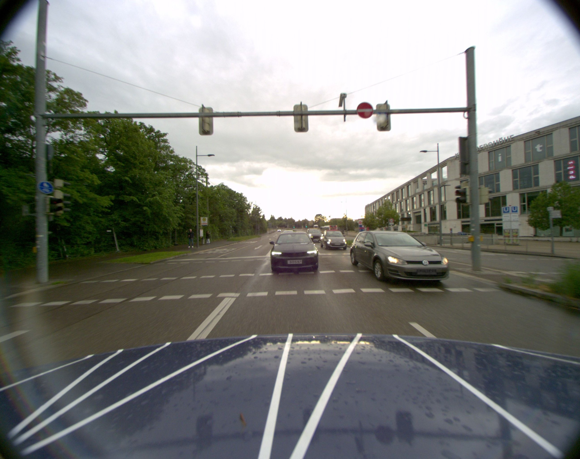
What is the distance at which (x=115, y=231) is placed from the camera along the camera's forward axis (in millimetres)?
15102

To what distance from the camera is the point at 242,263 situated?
10.9m

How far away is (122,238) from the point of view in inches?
629

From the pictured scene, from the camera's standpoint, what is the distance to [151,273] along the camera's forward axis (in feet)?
30.3

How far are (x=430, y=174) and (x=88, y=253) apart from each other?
59.1 metres

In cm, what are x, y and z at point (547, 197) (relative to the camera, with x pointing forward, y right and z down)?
(2229, 2806, -372)

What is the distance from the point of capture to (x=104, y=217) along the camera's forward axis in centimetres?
1529

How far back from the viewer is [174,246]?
22.4 metres

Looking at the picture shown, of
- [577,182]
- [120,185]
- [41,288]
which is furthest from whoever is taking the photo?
[577,182]

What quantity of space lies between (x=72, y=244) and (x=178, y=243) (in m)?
11.7

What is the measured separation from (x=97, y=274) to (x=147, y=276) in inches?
98.9

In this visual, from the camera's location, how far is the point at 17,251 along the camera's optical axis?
31.7 feet

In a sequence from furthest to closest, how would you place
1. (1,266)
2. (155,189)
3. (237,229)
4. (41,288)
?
(237,229)
(155,189)
(1,266)
(41,288)

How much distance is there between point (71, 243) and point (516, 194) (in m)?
55.1

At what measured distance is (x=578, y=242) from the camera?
20035mm

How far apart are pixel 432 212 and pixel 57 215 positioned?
58.4m

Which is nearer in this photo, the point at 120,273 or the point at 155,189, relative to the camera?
the point at 120,273

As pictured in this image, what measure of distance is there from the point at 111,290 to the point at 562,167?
49794 millimetres

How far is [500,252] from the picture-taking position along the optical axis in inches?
571

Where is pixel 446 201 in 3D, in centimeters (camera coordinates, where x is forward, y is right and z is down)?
(4188, 3188, -622)

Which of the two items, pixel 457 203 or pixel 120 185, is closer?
pixel 457 203

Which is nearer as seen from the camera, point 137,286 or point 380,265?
point 380,265

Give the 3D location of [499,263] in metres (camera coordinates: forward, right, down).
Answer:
(9.94, 10.15, 1.55)
